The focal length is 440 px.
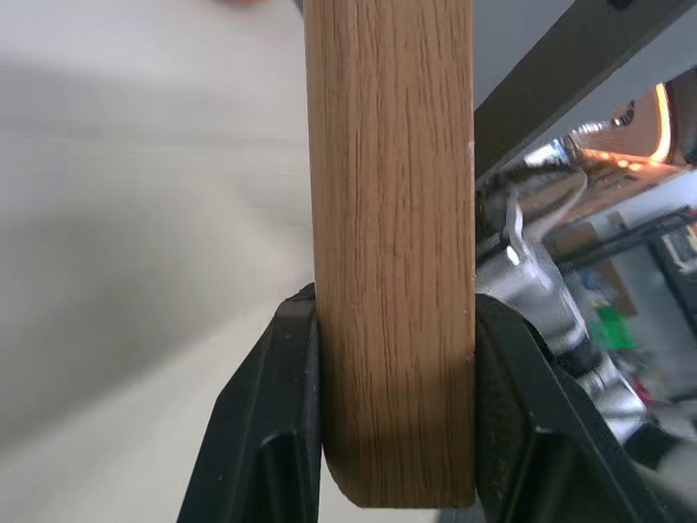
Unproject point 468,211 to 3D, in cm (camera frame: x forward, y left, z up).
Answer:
(7.4, -2.0, 0.8)

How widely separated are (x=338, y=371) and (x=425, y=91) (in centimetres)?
5.1

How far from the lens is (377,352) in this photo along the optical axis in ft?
0.241

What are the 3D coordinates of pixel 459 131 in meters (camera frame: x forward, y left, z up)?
(0.074, -0.019, 0.022)

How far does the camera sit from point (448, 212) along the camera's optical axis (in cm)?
7.4

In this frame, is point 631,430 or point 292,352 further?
point 631,430

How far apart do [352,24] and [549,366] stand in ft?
0.211

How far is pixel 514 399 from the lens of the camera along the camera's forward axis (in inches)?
2.36

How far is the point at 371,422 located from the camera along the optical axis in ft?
0.242

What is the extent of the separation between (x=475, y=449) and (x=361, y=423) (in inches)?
0.78

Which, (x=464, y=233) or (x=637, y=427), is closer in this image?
(x=464, y=233)

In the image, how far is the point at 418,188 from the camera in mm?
74

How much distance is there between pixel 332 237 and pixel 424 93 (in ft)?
0.097

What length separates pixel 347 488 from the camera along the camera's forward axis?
0.251 feet

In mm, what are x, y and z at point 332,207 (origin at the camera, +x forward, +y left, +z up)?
(76, 3, 9)

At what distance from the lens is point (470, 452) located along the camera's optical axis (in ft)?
0.240

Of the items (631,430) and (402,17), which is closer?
(402,17)

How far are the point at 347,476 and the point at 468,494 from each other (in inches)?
0.82

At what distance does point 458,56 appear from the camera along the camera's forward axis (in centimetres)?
7.4

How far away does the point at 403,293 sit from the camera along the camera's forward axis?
0.241ft

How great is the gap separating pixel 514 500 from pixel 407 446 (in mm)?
19
